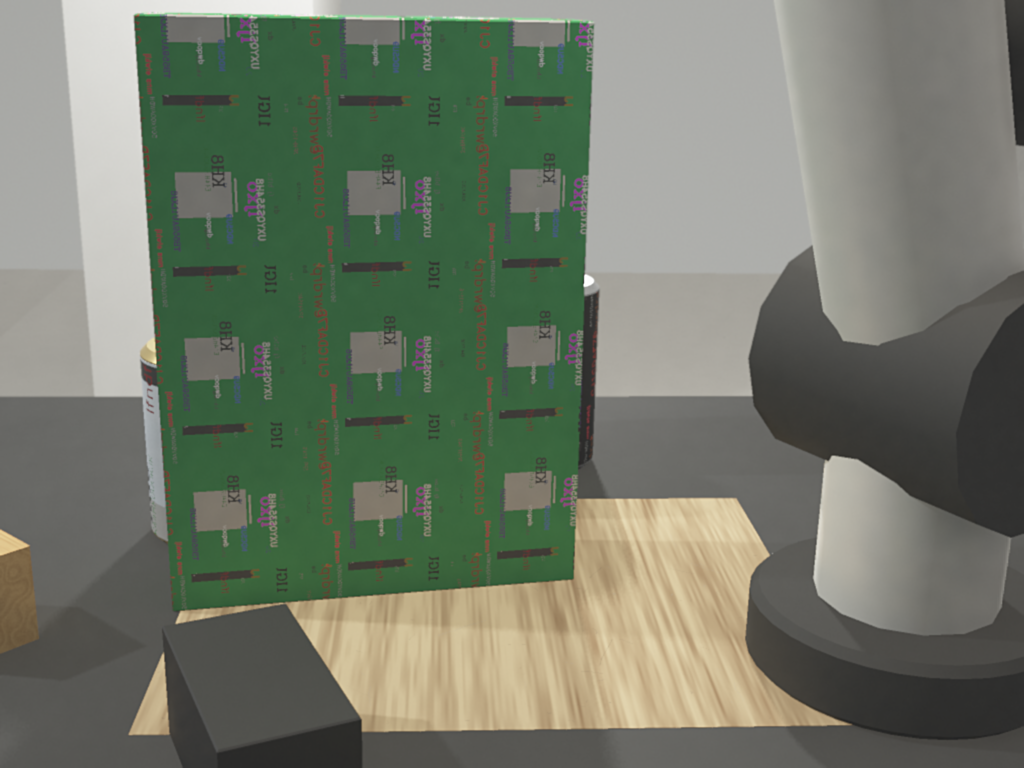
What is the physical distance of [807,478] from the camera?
0.813m

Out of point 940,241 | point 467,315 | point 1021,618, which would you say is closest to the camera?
point 940,241

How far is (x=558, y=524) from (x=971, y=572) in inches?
8.18

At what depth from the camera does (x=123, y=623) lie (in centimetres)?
60.9

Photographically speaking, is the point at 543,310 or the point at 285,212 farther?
the point at 543,310

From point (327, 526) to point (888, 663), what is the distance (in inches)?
10.70

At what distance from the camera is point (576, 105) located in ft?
1.936

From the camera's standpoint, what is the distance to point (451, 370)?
0.615 meters

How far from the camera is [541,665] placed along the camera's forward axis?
0.578 meters

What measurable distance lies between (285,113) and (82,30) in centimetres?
158.4

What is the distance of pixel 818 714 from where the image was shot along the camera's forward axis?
0.543 m

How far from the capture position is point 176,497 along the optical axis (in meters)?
0.604

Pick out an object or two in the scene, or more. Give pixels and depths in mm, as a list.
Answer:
- block (255, 695): 455 mm

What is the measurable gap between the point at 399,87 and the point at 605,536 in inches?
11.25

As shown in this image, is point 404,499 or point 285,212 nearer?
point 285,212

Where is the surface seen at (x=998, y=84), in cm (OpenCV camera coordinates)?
(17.9, -11.0, 46.4)

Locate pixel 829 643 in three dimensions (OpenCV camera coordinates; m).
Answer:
(0.134, 0.110, 0.533)

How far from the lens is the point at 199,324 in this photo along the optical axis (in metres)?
0.582
